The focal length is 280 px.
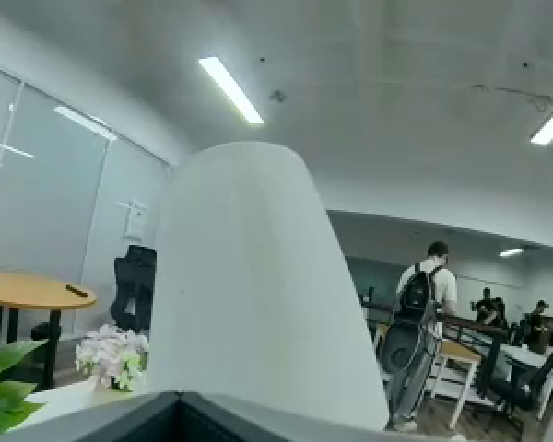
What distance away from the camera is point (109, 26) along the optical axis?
2168mm

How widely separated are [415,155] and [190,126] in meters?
2.996

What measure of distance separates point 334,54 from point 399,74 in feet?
2.483

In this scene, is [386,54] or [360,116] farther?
[360,116]

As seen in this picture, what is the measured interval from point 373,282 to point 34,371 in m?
4.174

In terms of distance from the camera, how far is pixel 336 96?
336.1 cm

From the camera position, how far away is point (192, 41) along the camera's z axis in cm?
260.3

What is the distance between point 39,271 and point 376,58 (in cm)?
387.2

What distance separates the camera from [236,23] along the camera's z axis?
2.511 meters

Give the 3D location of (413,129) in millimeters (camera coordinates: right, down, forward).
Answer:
(1802, -1165, 3674)

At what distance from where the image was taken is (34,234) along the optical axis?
164.8 centimetres

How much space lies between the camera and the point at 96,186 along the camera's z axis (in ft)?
7.382

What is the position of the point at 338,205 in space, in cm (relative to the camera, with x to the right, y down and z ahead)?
(78.2, -20.0, 370.8)

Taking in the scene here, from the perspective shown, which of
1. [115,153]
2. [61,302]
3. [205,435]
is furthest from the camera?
[115,153]

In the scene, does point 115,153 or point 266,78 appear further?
point 266,78

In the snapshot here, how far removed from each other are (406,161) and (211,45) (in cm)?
276.6

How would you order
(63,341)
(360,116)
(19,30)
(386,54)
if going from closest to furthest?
1. (19,30)
2. (63,341)
3. (386,54)
4. (360,116)

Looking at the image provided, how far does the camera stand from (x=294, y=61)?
9.941ft

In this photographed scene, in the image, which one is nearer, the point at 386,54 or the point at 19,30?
the point at 19,30

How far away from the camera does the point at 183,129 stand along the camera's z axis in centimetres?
348.9

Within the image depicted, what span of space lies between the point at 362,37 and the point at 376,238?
2591 mm

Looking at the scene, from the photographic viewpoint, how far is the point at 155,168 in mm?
3049

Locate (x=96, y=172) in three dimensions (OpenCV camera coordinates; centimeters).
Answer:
(-164.7, -51.6, 224.6)
